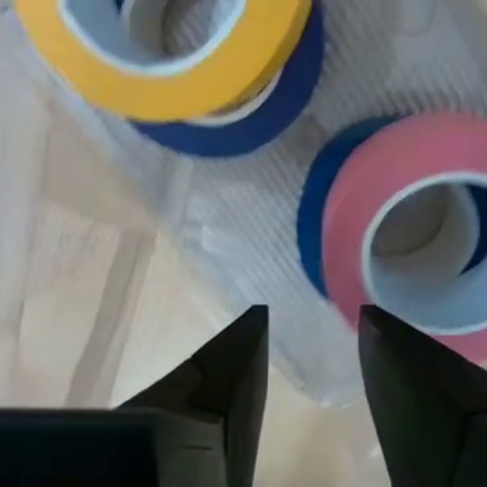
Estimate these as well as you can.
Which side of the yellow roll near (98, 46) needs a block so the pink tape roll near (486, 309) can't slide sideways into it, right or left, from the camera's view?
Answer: right
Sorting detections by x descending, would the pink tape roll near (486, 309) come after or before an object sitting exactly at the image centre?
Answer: before
